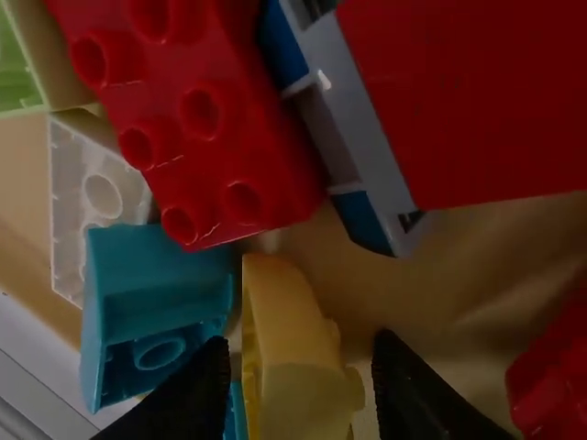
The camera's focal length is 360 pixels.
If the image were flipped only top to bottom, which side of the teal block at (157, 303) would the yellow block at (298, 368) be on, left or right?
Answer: Right.
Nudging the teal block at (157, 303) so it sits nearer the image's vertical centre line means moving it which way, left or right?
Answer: Right.
